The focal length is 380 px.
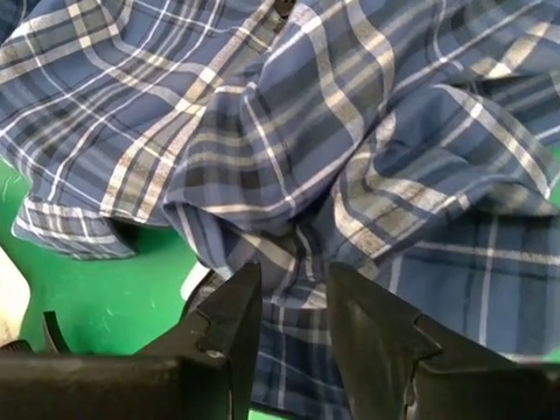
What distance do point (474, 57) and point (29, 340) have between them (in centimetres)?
30.9

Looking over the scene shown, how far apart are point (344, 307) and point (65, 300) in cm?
23.8

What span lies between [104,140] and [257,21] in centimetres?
9.2

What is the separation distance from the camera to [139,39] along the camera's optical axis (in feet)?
0.697

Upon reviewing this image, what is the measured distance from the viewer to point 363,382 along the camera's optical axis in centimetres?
7.7

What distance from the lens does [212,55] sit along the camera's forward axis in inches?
7.00

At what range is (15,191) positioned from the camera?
276 mm

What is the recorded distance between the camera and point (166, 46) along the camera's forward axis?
20.2 centimetres

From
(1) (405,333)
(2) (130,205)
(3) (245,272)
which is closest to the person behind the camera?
(1) (405,333)

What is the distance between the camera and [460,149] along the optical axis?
12.3 centimetres

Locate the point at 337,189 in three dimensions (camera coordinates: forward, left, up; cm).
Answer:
(12.8, -1.9, 0.7)

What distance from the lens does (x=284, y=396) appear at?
0.390ft

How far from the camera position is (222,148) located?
12.5 centimetres

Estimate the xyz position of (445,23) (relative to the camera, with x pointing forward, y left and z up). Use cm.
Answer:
(12.7, -5.3, 6.0)

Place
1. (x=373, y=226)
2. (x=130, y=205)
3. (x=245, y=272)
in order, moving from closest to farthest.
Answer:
(x=245, y=272)
(x=373, y=226)
(x=130, y=205)

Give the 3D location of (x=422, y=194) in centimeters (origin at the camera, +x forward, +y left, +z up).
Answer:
(11.1, -4.0, 0.4)

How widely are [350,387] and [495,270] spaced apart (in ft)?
0.176

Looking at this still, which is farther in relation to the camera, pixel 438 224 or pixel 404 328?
pixel 438 224

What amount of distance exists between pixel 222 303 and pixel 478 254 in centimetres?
7.6

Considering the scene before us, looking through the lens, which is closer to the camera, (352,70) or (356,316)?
(356,316)

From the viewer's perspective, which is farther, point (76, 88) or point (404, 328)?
point (76, 88)

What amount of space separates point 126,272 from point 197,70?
0.137 metres

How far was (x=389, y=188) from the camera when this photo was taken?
0.389 ft
